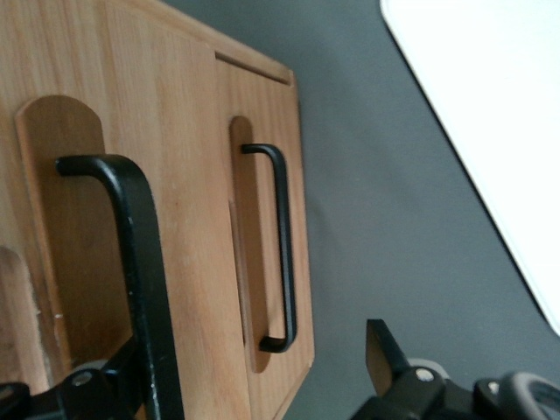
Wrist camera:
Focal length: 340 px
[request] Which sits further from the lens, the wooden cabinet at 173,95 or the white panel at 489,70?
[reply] The white panel.
